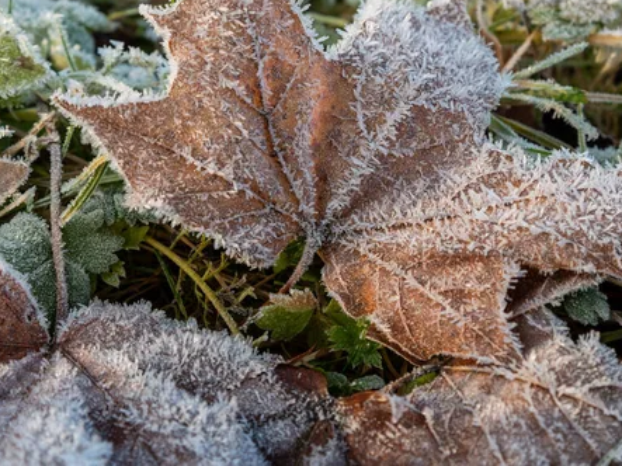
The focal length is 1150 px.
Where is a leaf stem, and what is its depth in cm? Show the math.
Position in the image: (56, 228)
Edge pixels: (52, 125), (56, 329)
Span in the image = √((56 - 52)² + (329 - 125)²) = 204 px
True span ≈ 3.6 cm
Distance = focal length · true span / span in the image = 1150 · 3.6 / 204 = 20.3 cm
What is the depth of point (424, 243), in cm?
19.3
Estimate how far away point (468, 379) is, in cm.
18.6
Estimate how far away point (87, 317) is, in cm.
19.6
